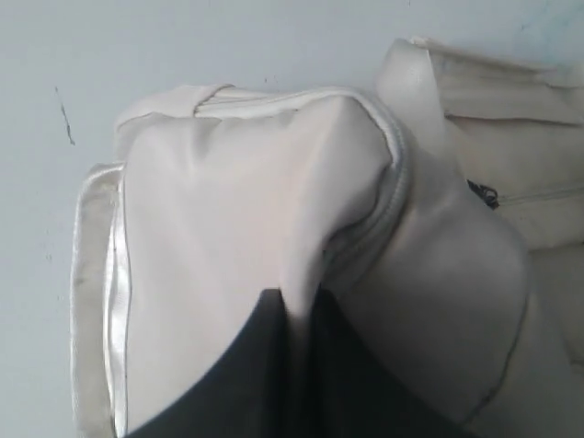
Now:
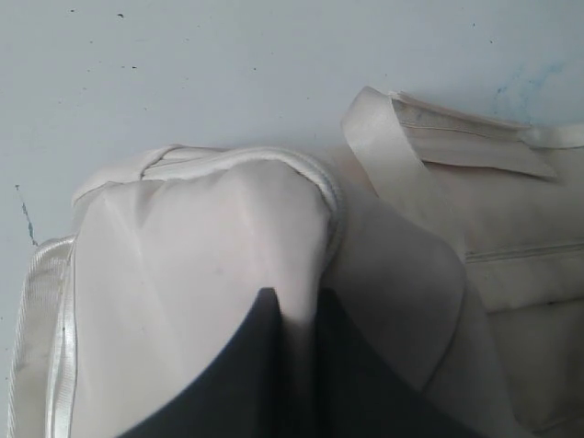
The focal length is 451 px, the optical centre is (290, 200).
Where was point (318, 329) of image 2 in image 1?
on the gripper
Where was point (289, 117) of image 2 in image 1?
[324, 55]
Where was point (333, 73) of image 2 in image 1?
[370, 15]
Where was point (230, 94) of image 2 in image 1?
[270, 30]
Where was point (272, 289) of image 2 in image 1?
moved
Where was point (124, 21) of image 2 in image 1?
out of view
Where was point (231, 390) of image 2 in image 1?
on the gripper
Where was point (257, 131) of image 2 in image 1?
[293, 66]
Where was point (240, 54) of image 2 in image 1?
out of view
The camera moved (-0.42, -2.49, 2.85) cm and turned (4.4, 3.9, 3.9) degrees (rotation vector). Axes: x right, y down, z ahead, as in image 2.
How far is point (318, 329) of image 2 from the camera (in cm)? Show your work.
Same point in image 1: it moves with the camera, so can't triangulate
Depth by eye: about 9.3 cm
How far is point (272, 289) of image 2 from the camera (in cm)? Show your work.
Same point in image 1: it moved, so can't triangulate
Depth by eye: about 11.4 cm
